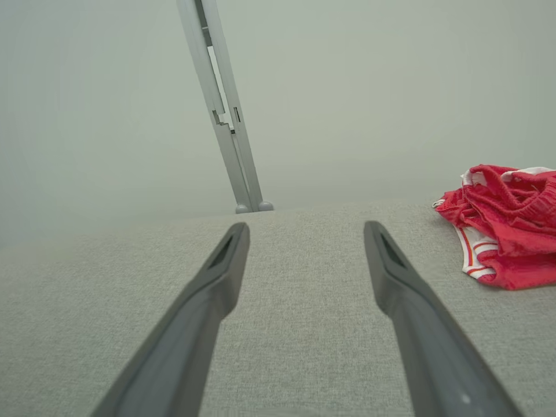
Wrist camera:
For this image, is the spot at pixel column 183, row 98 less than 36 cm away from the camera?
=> nope
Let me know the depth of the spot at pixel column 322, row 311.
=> about 26.0 cm
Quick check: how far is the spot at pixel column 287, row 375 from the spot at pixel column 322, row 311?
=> about 6.3 cm
